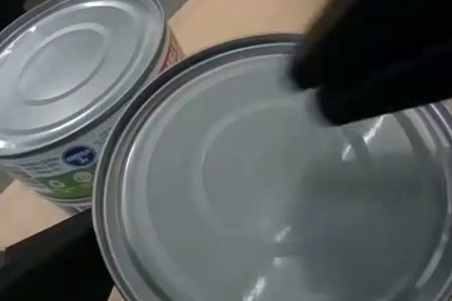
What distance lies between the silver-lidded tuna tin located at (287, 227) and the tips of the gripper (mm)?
The silver-lidded tuna tin located at (287, 227) is located 27 millimeters from the end effector's fingertips.

